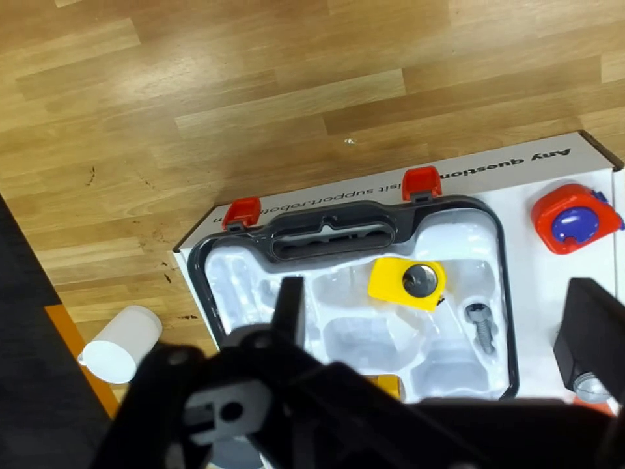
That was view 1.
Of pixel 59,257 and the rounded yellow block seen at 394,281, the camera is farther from pixel 59,257.
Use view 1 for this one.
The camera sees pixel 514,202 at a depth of 39.8 cm.
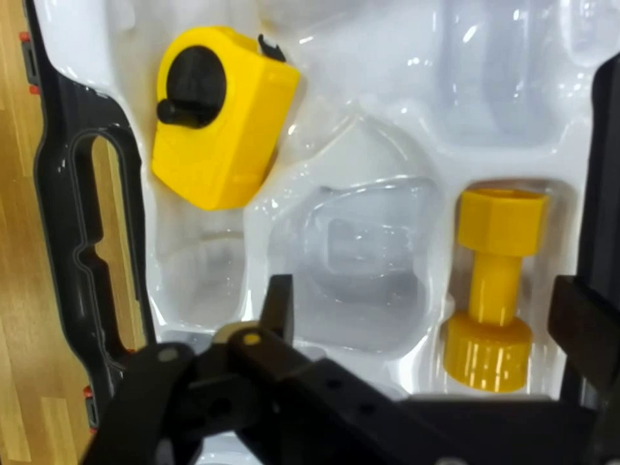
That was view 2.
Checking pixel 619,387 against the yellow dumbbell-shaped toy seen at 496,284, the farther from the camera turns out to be the yellow dumbbell-shaped toy seen at 496,284.
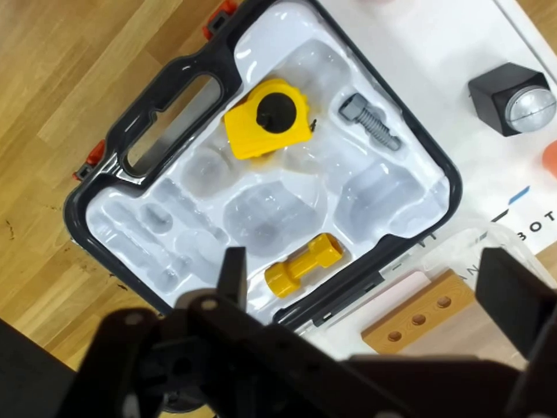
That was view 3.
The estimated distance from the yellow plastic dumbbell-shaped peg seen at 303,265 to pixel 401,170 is 11.2 cm.
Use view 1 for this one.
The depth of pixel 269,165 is 55.3 cm.
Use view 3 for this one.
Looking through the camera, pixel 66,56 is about 46.0 cm away.
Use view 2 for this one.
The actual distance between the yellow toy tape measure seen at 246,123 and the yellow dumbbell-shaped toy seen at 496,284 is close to 10.0 cm.
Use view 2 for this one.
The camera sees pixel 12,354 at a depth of 44.4 cm.
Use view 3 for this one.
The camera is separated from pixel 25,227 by 54.6 cm.
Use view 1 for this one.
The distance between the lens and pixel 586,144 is 43.0 cm.
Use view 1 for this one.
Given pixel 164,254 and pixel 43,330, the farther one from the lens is pixel 43,330.
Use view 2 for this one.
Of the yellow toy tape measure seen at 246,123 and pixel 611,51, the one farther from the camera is the yellow toy tape measure seen at 246,123.
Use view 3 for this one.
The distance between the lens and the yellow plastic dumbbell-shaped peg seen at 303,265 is 35.1 cm.
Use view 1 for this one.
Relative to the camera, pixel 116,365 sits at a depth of 62.9 cm.
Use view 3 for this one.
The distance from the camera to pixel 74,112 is 48.3 cm.
